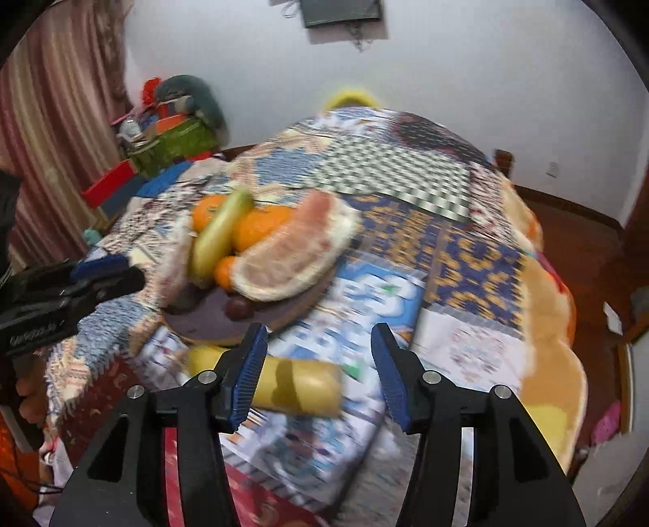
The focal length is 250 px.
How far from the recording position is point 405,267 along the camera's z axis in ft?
0.74

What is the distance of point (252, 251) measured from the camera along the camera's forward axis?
20.2cm

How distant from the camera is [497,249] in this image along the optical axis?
0.21 m

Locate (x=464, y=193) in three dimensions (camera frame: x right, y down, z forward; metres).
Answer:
(0.213, -0.109, 0.307)

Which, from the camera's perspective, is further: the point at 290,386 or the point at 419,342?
the point at 419,342

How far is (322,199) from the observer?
0.694ft

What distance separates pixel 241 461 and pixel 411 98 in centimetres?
146.2

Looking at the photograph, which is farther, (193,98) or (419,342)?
(193,98)

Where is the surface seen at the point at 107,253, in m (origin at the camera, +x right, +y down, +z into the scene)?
(-0.406, -0.029, 0.359)

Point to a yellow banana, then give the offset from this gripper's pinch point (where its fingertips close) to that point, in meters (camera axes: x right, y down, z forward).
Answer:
(300, 385), offset (-0.011, 0.030, 0.004)

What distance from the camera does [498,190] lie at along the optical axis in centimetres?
34.9

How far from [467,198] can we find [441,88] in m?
1.11

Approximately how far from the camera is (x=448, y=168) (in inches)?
14.43

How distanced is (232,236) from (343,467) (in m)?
0.22

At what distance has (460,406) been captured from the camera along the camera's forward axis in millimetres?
59

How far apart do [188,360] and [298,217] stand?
0.14m

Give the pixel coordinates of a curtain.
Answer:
(49, 122)

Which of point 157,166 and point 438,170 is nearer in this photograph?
point 438,170

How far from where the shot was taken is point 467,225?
0.27 m

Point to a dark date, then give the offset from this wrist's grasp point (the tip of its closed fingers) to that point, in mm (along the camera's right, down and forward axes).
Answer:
[237,309], offset (-67, -3, 71)
